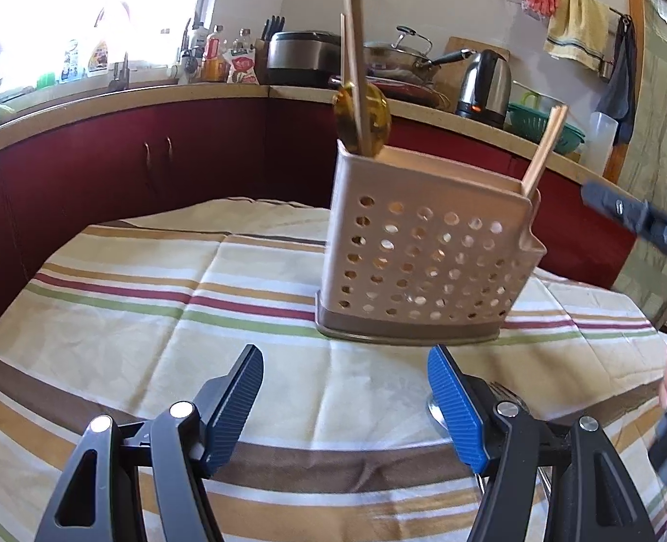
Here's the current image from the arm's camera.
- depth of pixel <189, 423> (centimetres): 6.7
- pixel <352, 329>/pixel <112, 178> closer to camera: pixel <352, 329>
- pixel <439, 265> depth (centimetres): 20.3
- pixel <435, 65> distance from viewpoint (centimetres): 69.9
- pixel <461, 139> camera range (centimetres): 57.9
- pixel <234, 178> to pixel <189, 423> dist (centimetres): 89.0
